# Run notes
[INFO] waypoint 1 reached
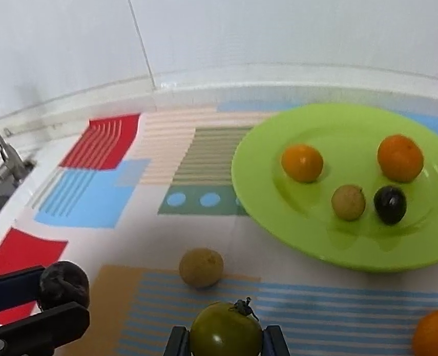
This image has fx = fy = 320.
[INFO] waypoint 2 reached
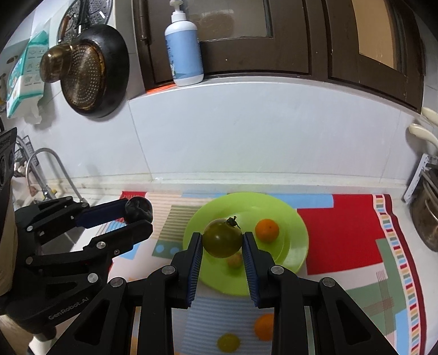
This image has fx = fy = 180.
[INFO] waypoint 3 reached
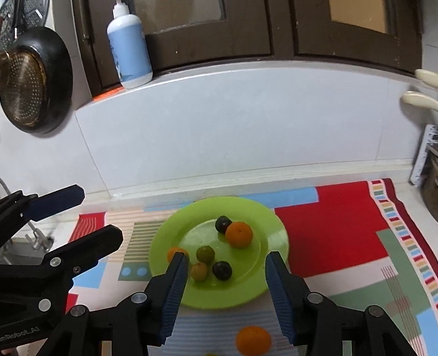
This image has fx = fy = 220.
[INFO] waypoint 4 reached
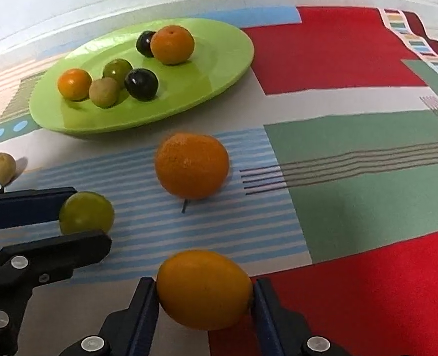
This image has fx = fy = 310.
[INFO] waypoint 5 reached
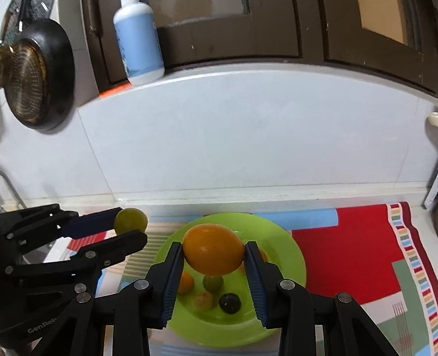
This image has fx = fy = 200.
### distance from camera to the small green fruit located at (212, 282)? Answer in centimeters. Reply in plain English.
The small green fruit located at (212, 282) appears at a camera distance of 22.9 cm.

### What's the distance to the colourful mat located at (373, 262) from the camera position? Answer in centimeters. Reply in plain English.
Measured from the camera, the colourful mat located at (373, 262) is 22.8 cm away.

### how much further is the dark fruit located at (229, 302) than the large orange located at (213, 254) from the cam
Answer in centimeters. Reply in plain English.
The depth of the dark fruit located at (229, 302) minus the depth of the large orange located at (213, 254) comes out to 10.3 cm.

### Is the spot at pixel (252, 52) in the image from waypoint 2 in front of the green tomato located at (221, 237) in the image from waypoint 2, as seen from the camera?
no

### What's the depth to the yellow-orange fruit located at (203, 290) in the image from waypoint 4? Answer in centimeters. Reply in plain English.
The estimated depth of the yellow-orange fruit located at (203, 290) in the image from waypoint 4 from the camera is 10.0 cm.

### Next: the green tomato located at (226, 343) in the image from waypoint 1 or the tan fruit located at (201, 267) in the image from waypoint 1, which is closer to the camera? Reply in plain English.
Between the green tomato located at (226, 343) in the image from waypoint 1 and the tan fruit located at (201, 267) in the image from waypoint 1, the one closer to the camera is the green tomato.

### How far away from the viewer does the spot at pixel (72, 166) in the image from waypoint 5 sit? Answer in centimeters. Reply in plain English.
From where the picture was taken, the spot at pixel (72, 166) in the image from waypoint 5 is about 33.3 cm away.

